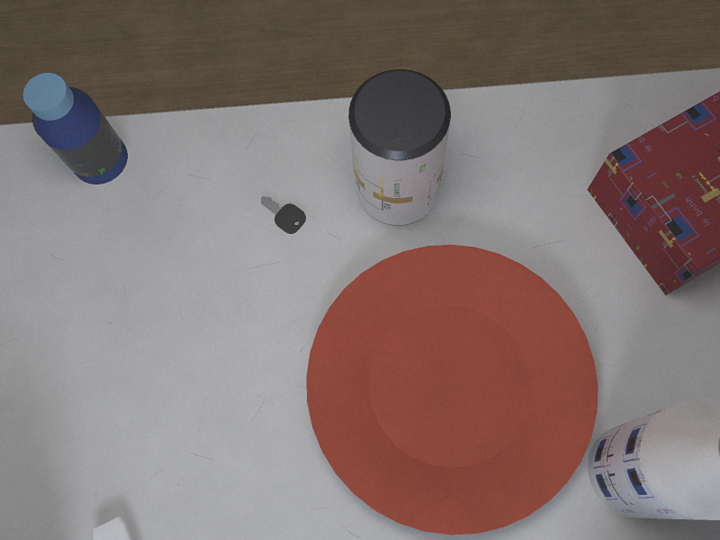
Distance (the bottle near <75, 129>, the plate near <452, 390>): 329 millimetres
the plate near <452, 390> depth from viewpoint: 539 millimetres
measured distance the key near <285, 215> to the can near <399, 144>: 148 millimetres
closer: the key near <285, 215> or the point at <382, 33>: the key near <285, 215>
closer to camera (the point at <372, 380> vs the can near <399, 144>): the can near <399, 144>
